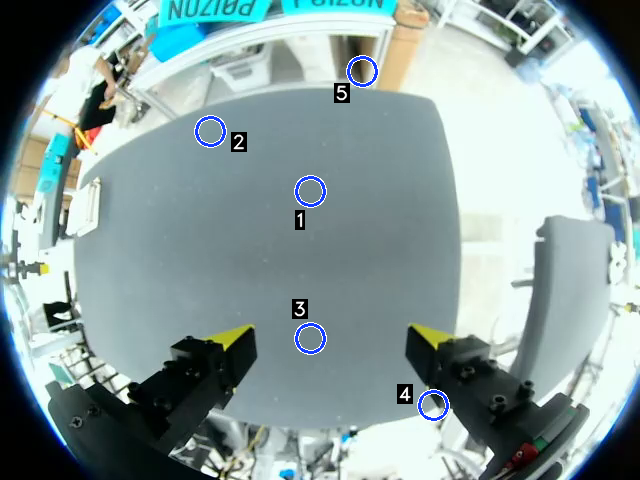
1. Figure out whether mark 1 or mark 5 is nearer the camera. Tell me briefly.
The nearer one is mark 1.
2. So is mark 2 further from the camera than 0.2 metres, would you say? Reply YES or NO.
YES
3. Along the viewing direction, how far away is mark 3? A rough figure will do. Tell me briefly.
It's about 0.33 metres away.
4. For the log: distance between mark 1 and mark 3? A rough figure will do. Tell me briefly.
Approximately 0.24 metres.
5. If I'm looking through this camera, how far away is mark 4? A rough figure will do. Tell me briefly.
Close to 0.33 metres.
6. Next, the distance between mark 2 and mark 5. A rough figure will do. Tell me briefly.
Estimated: 1.07 metres.
